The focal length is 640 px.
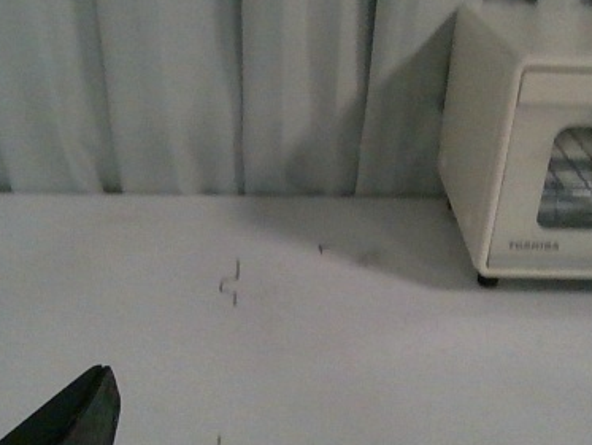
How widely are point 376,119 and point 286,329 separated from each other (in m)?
0.238

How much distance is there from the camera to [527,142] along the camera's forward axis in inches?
18.07

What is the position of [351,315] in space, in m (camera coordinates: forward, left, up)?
(0.520, -0.046, -0.076)

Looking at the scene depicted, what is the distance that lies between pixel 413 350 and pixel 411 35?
0.937 feet

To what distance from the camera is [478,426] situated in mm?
420

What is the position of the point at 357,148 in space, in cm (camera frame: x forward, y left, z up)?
(64.7, -6.3, 7.5)

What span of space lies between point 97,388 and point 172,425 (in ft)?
1.150

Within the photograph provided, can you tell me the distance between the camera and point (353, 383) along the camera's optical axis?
1.494ft

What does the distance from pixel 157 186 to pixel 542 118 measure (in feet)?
1.279

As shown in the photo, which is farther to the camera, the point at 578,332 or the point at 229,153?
the point at 229,153

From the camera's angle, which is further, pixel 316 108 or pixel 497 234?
pixel 316 108

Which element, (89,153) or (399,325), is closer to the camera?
(399,325)

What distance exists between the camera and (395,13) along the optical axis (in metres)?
0.569

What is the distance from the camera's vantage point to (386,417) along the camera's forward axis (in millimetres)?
428

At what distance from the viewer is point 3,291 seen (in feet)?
1.768

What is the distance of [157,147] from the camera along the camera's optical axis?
641mm

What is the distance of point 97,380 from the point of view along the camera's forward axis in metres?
0.093

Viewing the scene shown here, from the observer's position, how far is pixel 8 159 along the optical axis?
638 millimetres

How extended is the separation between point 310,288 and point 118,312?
6.38 inches

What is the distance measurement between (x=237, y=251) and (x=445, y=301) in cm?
19.6

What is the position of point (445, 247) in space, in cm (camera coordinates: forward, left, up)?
(61.2, -14.5, -2.4)
